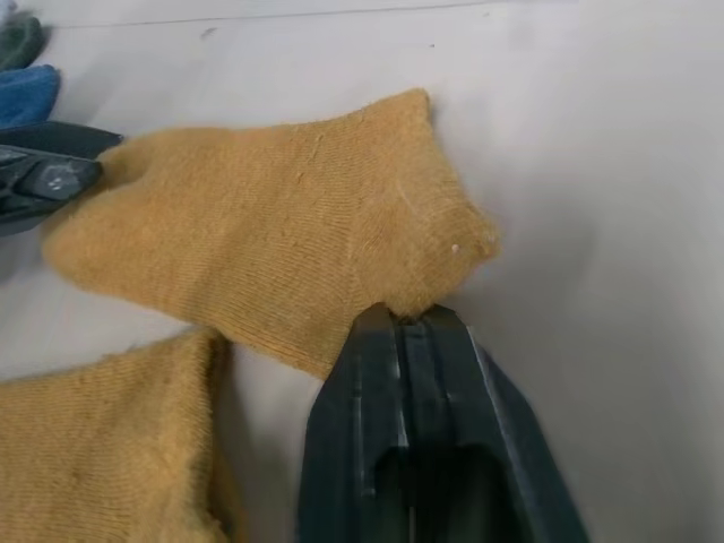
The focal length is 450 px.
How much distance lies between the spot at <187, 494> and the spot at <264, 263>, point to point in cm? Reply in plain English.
roughly 5.5 centimeters
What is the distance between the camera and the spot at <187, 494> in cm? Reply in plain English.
That's 8.4 centimeters.
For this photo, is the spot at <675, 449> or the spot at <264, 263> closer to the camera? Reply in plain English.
Should be the spot at <675, 449>.
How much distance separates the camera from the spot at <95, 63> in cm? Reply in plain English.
About 26.9 centimeters.
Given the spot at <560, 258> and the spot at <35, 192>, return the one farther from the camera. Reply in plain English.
The spot at <35, 192> is further away.
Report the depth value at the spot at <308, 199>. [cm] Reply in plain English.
I'd estimate 12.2 centimeters.
